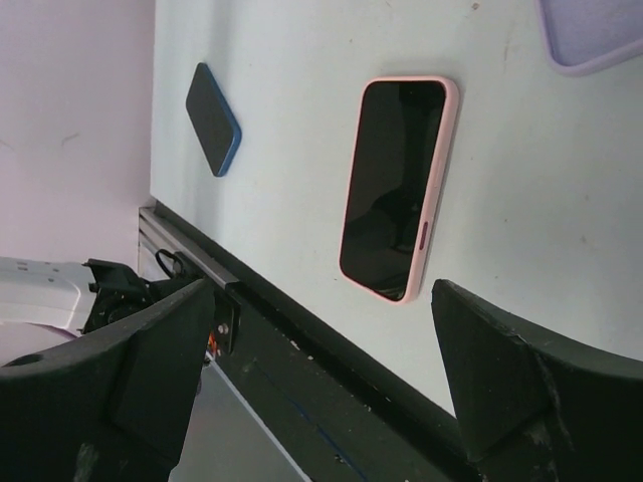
Query: Tell me the distance between the point at (419, 383) and the point at (623, 50). Answer in inches. Round it.
Result: Approximately 9 in
Query: If I drew a straight line from the point at (47, 224) to the point at (55, 60), how long would it be, in inches? Round it.
Result: Approximately 10 in
Query: Estimate the camera's range to the point at (55, 60). Answer in inches. Round it.
Result: Approximately 24 in
Query: Which is farther away in this picture, the point at (559, 212) or the point at (151, 453)?
Result: The point at (559, 212)
Query: Can you tell how far the point at (47, 224) is from the camera, in inches? Round it.
Result: Approximately 26 in
Query: Ranking the point at (623, 50) and the point at (445, 342) by distance from the camera, which comes out farther?
Result: The point at (623, 50)
Query: Are the camera and the point at (419, 383) separated by more than 5 in? (yes/no)
Result: Yes
